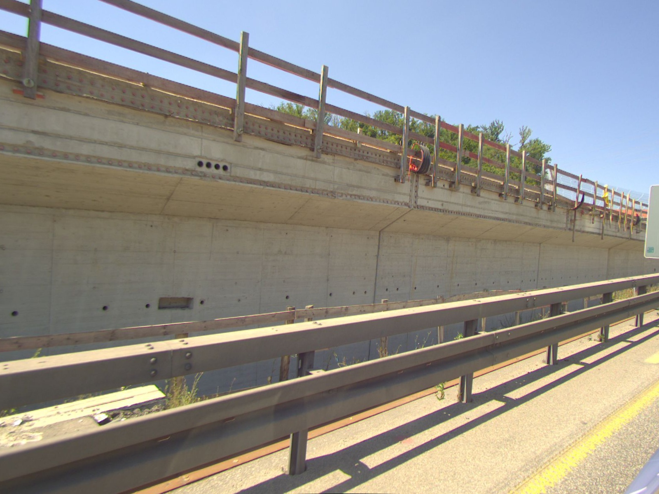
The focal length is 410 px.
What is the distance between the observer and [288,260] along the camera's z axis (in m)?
8.83

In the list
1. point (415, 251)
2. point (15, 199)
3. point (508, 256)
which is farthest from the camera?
point (508, 256)

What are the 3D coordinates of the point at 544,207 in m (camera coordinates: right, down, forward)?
(7.65, -1.35, 14.24)

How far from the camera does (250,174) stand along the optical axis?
7016 mm

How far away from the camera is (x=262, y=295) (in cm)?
845

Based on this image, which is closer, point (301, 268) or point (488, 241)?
point (301, 268)

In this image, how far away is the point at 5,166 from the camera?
5215mm

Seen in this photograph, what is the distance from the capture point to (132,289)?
6.90 metres

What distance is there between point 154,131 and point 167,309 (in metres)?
2.95

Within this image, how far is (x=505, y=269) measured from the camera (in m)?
15.0

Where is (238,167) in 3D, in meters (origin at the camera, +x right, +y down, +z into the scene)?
(-1.51, -1.28, 6.88)

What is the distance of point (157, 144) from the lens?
6.06m

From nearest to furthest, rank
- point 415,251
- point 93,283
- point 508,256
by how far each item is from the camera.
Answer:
point 93,283 < point 415,251 < point 508,256

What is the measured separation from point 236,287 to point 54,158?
146 inches

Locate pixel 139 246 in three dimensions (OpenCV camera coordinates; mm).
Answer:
(-3159, -6, 6945)

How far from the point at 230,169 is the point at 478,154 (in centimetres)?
746

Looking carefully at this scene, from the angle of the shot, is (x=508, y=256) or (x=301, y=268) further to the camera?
(x=508, y=256)

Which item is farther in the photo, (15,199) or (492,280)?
(492,280)

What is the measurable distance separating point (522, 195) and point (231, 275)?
32.5 ft

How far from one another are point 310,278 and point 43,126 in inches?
217

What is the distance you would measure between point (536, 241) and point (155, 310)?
14871 mm

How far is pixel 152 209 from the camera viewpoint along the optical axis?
6956mm

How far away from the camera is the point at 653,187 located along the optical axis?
36.6 ft
